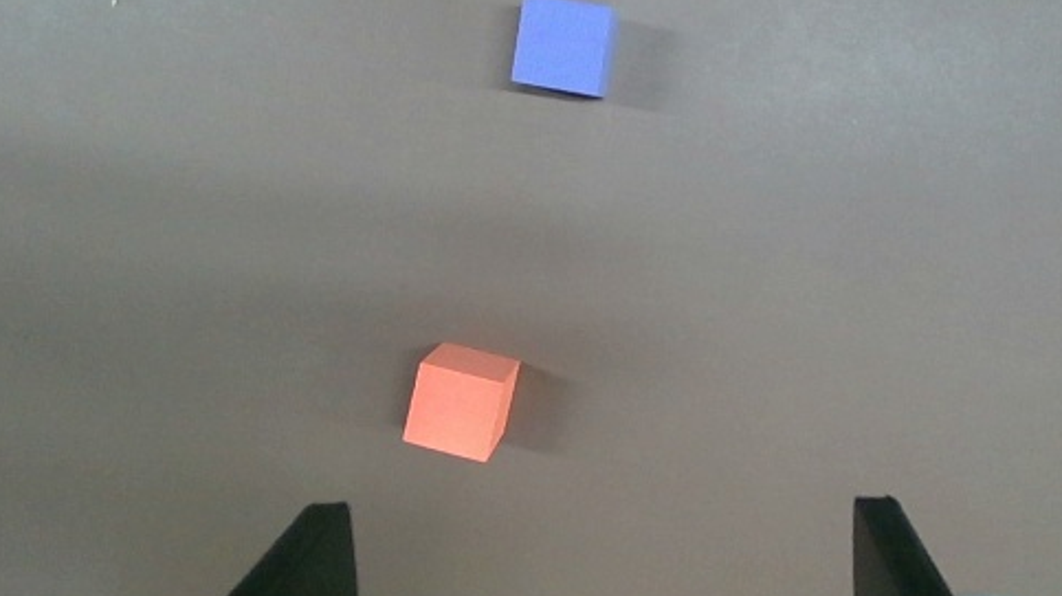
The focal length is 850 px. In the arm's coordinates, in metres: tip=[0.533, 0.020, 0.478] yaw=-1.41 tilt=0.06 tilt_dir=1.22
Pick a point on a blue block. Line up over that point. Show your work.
Blue block: pixel (563, 49)
Going straight down, the gripper lands at: (675, 230)
Gap right in the picture: about -0.070 m
Gap up in the picture: about 0.129 m
Picture right, in the arm's axes = (cos(yaw), sin(yaw)) = (cos(-1.41), sin(-1.41)) = (0.160, -0.987)
Picture up, in the arm's axes = (-sin(yaw), cos(yaw)) = (0.987, 0.160)
Move = gap right * picture right + gap up * picture up = -0.070 * (0.160, -0.987) + 0.129 * (0.987, 0.160) = (0.116, 0.090) m
New position = tip + move = (0.533, 0.020) + (0.116, 0.090) = (0.649, 0.110) m
Length of the move = sqrt(0.116^2 + 0.090^2) = 0.147 m
Lined up already (within 0.02 m)? 0.147 >= 0.02, so no
